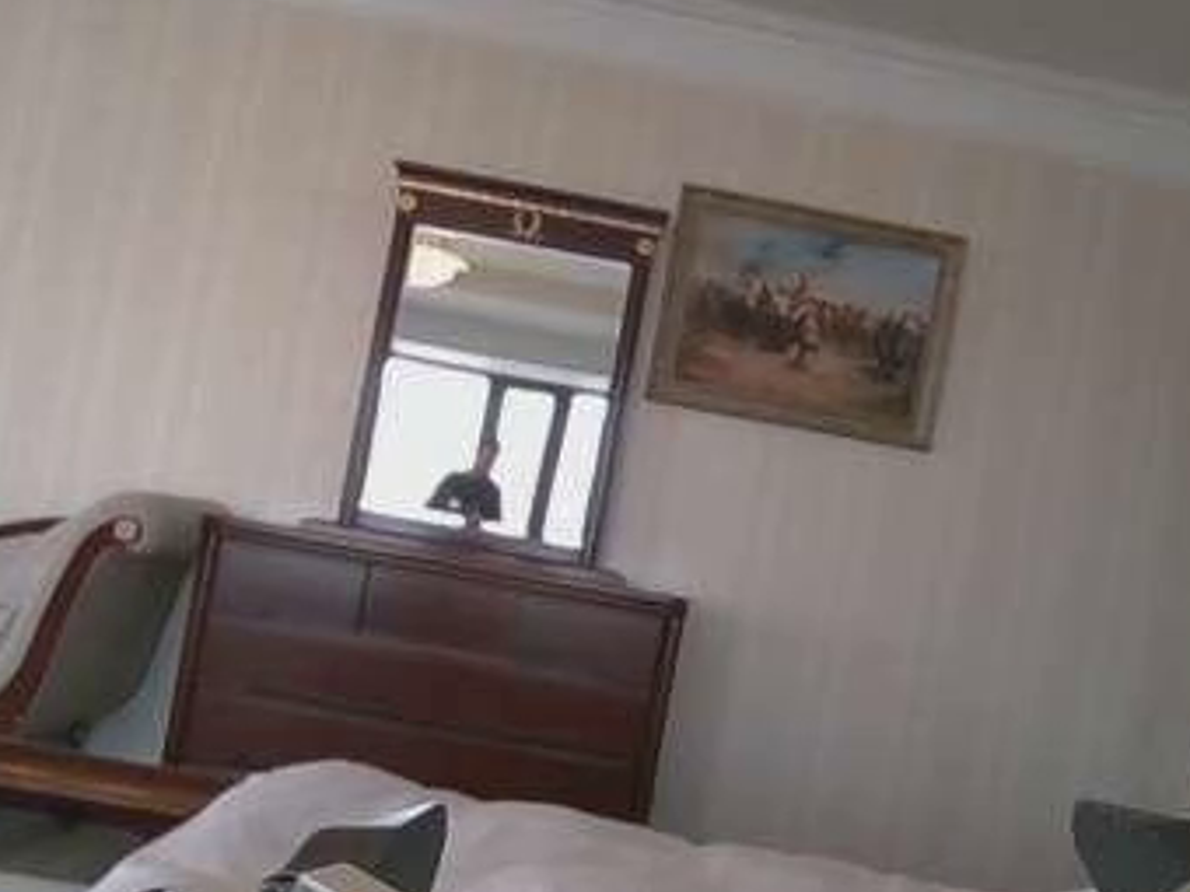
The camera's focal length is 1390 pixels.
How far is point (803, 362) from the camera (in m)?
3.659
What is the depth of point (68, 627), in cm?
284.3
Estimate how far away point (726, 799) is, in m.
3.626
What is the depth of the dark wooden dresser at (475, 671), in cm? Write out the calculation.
True size ≈ 109.1 cm
Edges: (187, 635), (667, 695)
Size in pixels = √((667 − 187)² + (695 − 635)²) = 484 px
Depth = focal length × true size / size in pixels = 1390 × 109.1 / 484 = 313.3 cm
